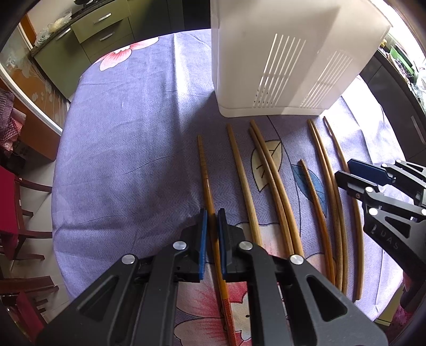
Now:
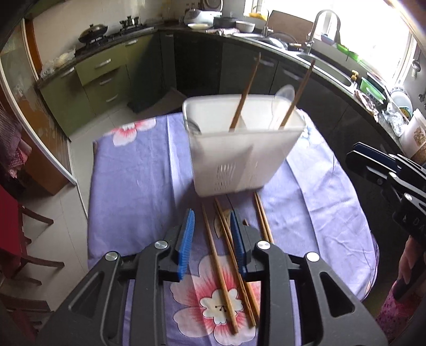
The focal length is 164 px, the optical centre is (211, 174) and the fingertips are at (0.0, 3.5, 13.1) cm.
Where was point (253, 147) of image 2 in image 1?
[339, 11]
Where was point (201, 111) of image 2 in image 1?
out of view
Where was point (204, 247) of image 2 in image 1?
[234, 209]
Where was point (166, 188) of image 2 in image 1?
[166, 106]
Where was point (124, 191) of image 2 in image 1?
[101, 120]
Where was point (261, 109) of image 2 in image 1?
out of view
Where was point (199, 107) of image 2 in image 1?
out of view
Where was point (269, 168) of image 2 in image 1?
[343, 77]
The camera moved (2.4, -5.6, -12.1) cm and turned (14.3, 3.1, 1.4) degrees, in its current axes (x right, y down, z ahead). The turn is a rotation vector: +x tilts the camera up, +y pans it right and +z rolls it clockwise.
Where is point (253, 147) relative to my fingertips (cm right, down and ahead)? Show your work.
In image 1: (339, 11)
Lens distortion: too large to triangulate
Depth: about 18.0 cm
Right of the camera: about 4.8 cm
Down from the camera: about -3.1 cm
Offset = (right, down, depth) - fingertips = (4.8, -3.1, 18.0) - (0.0, 3.5, 13.1) = (4.8, -6.6, 4.9) cm
Between the fingers? no
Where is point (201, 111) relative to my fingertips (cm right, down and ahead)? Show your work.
In image 1: out of view, so can't triangulate
Depth: about 19.0 cm
Right of the camera: about -1.2 cm
Down from the camera: about -7.7 cm
Offset = (right, down, depth) - fingertips = (-1.2, -7.7, 19.0) - (0.0, 3.5, 13.1) = (-1.2, -11.2, 5.9) cm
Between the fingers? no
